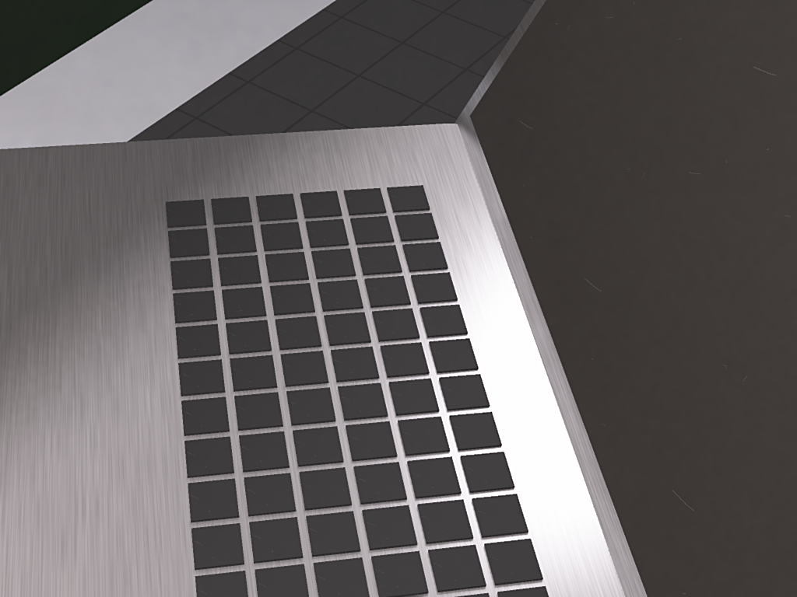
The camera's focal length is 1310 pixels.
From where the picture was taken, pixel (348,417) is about 47.0 centimeters away.
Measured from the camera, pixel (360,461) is 45.7 centimeters away.
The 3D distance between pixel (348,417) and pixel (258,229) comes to 11.0 centimeters.
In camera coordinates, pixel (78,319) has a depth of 49.9 centimeters.
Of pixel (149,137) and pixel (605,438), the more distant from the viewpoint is pixel (149,137).
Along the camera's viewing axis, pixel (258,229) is 54.4 centimeters out.
